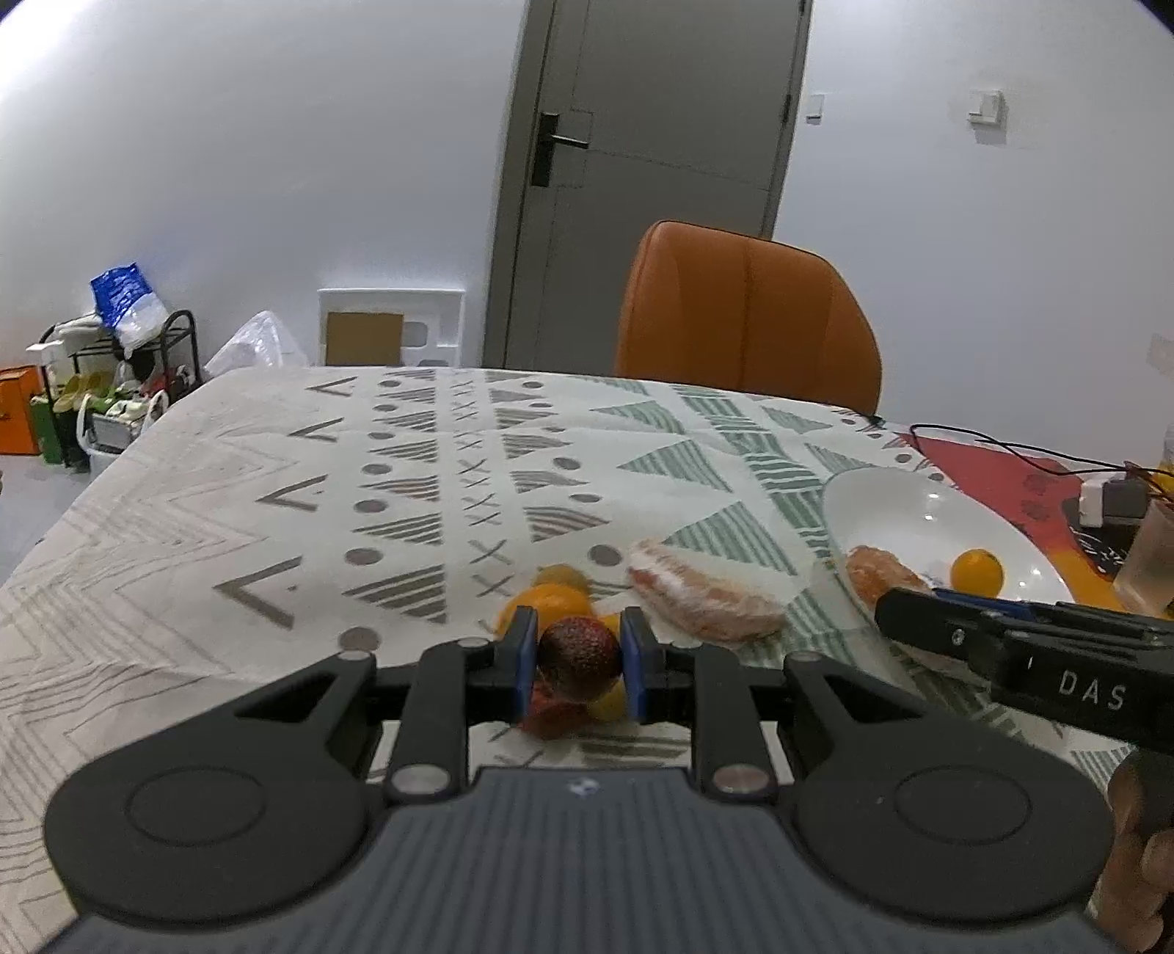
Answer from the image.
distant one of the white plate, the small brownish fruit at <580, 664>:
The white plate.
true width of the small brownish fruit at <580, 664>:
2.0 cm.
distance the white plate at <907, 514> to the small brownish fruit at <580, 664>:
32.1 cm.
